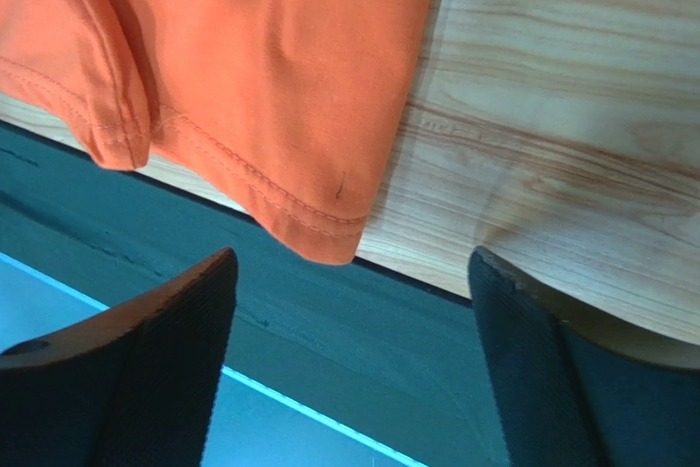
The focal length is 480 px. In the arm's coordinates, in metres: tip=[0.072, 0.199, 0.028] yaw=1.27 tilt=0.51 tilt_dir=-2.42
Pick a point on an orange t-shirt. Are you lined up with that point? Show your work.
Orange t-shirt: at (212, 45)
Going straight down, the gripper lands at: (370, 230)
Gap right in the picture ≈ -0.052 m
Gap up in the picture ≈ 0.054 m
Picture right, in the arm's axes = (cos(yaw), sin(yaw)) = (cos(1.27), sin(1.27)) = (0.296, 0.955)
Picture up, in the arm's axes = (-sin(yaw), cos(yaw)) = (-0.955, 0.296)
Move = gap right * picture right + gap up * picture up = -0.052 * (0.296, 0.955) + 0.054 * (-0.955, 0.296) = (-0.067, -0.034) m
Target = tip + move = (0.072, 0.199) + (-0.067, -0.034) = (0.005, 0.165) m
Length of the move = sqrt((-0.067)^2 + (-0.034)^2) = 0.075 m
Lined up (within 0.02 m)? 0.075 >= 0.02, so no
